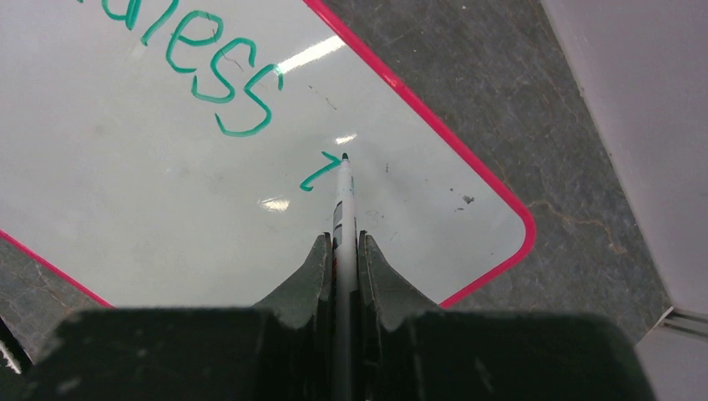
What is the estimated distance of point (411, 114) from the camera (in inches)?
7.64

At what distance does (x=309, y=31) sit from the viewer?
0.183 metres

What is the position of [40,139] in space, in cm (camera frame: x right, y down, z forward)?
(-20.8, -4.2, 23.8)

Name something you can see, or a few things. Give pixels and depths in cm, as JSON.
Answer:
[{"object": "new stroke", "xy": [316, 176], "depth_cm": 21.8}, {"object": "thin white marker", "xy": [345, 200], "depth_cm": 15.3}, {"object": "whiteboard", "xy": [124, 191], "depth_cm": 24.7}]

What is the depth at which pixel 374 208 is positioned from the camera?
221mm

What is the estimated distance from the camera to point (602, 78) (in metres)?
0.503

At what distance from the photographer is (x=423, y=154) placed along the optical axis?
202 millimetres

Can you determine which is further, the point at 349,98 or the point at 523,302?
the point at 523,302

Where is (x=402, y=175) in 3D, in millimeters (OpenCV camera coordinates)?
(29, -16, 209)

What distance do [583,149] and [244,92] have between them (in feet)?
1.628

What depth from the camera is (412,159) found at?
20.5 cm

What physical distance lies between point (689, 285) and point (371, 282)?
680 millimetres

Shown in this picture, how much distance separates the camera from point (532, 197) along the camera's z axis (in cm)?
47.9

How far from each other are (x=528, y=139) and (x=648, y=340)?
1.226 feet

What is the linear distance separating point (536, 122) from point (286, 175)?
1.320 feet

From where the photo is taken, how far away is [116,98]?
216 millimetres

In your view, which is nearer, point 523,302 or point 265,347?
point 265,347

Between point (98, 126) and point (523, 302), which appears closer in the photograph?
point (98, 126)
